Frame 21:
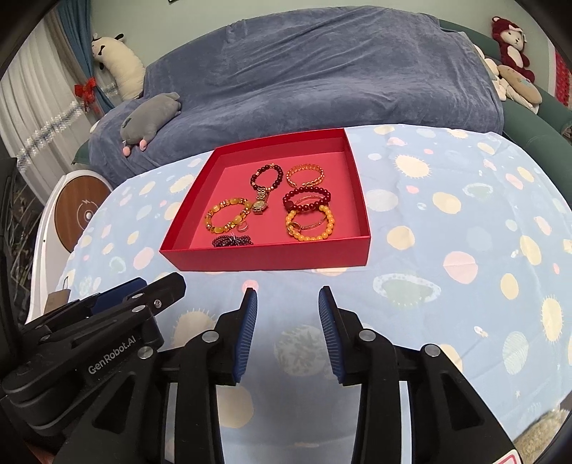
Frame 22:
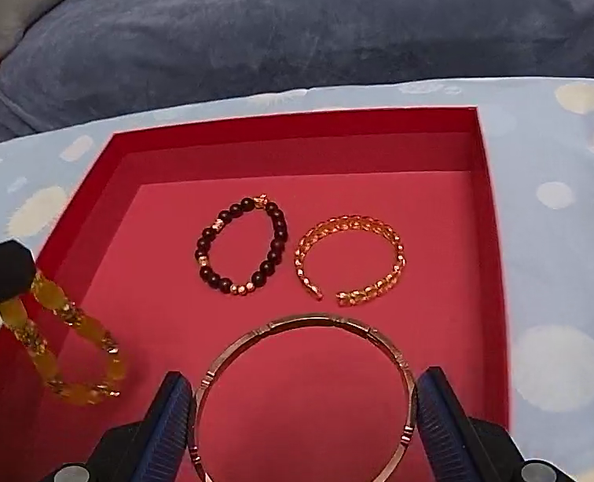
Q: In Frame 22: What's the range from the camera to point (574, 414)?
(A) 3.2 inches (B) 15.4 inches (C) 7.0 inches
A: C
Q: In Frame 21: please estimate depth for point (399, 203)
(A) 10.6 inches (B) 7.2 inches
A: A
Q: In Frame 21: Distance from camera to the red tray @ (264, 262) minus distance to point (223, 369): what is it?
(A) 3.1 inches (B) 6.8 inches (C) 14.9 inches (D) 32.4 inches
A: B
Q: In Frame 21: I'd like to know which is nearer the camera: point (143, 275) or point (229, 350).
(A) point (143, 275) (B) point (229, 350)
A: B
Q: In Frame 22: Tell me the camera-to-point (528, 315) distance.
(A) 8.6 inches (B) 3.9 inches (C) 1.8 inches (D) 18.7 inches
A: A
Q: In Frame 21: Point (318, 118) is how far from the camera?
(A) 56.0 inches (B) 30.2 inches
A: B
